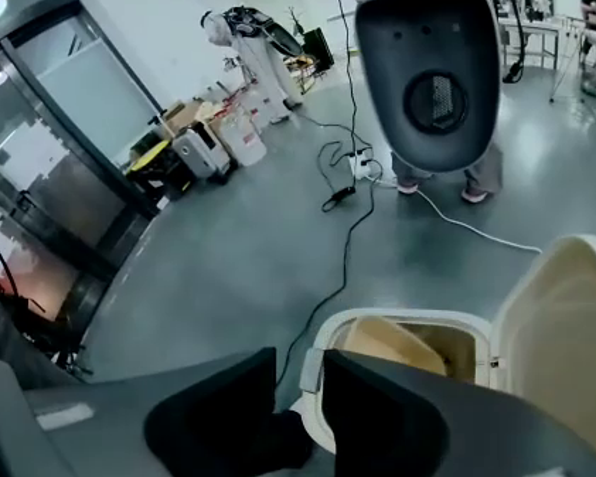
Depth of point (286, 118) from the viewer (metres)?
2.287

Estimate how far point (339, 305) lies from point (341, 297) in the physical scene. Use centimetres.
2.9

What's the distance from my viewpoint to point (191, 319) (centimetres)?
103.8

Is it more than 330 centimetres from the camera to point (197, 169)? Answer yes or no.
No.

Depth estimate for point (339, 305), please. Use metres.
0.754

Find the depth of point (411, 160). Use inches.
19.4

